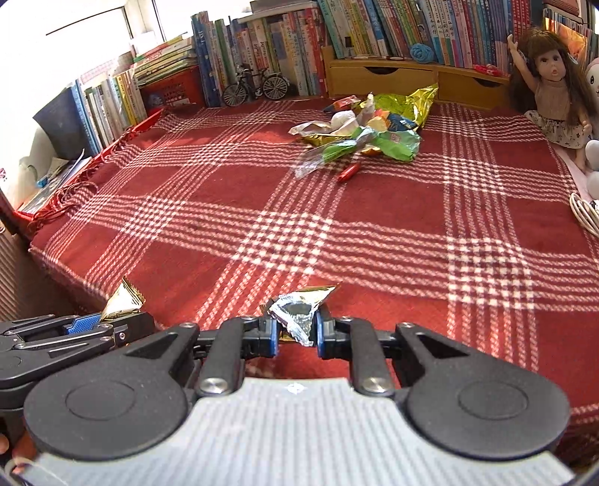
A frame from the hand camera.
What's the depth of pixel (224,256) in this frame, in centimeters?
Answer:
Approximately 27.7cm.
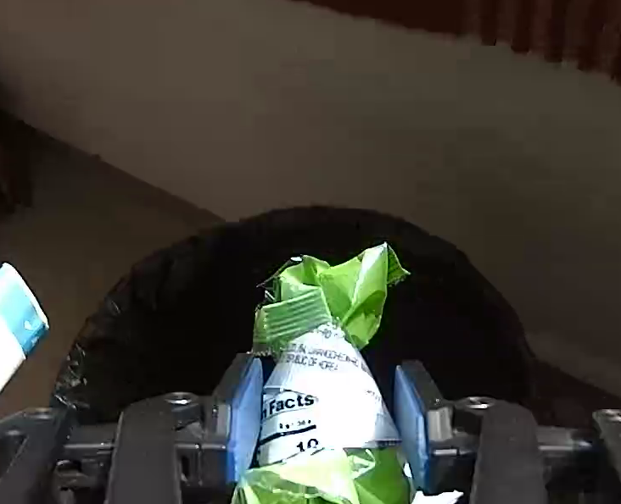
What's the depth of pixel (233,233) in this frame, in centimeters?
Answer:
Approximately 35.5cm.
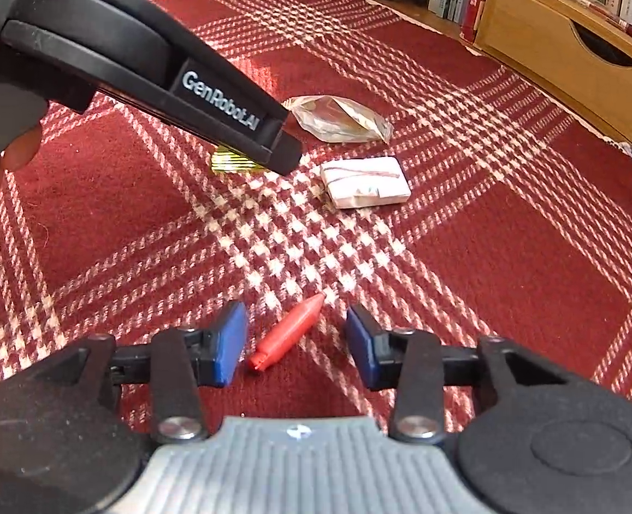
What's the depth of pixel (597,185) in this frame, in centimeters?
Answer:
Approximately 24.4cm.
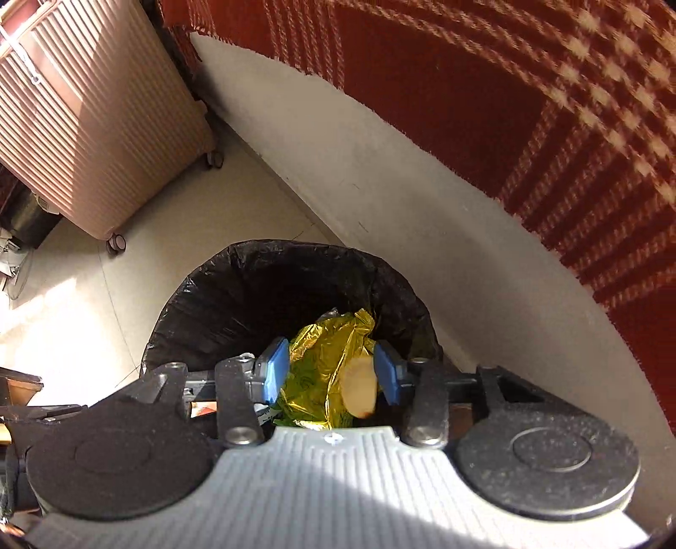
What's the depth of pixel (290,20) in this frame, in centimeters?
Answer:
Approximately 16.6cm.
